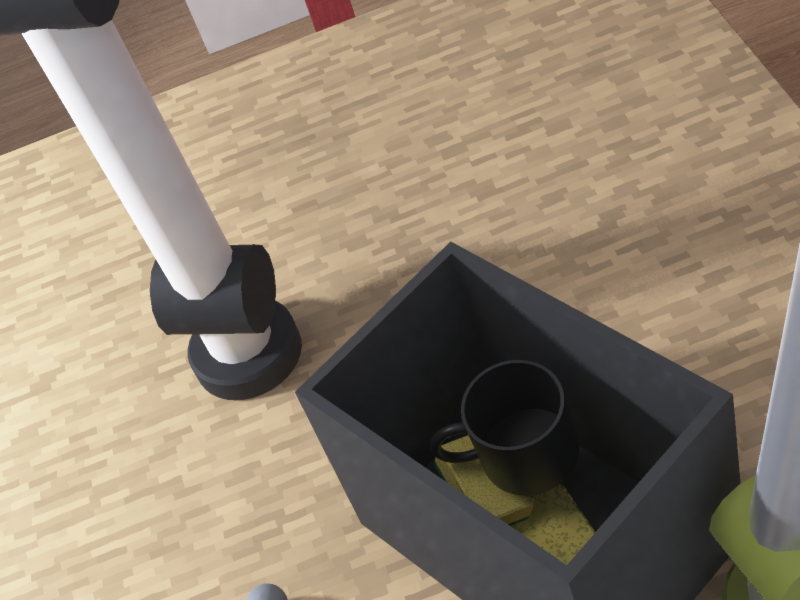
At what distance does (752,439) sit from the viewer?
48.90 inches

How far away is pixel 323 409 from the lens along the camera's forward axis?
1103 millimetres

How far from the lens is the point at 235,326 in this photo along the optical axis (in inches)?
52.65

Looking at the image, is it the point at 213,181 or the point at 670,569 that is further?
the point at 213,181

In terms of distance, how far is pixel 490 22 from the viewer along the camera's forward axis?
173.1 cm

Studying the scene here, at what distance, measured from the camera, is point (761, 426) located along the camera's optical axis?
1249mm

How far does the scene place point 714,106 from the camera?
60.43 inches

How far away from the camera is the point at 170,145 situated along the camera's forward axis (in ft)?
3.950

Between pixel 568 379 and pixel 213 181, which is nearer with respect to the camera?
pixel 568 379

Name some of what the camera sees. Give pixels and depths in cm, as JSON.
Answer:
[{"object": "mug", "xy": [515, 419], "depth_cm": 121.7}]

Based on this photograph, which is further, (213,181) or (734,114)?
(213,181)

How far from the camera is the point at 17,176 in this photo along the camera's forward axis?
1761 mm

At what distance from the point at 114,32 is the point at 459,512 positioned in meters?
0.490

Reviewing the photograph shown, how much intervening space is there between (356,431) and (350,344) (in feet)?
0.303

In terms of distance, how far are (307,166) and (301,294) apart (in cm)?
20.9

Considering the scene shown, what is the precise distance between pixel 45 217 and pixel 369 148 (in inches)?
16.83

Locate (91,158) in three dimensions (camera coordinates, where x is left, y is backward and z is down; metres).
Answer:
(0.407, -1.748, -0.186)

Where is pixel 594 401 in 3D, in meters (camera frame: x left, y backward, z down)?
(-0.173, -1.183, 0.091)
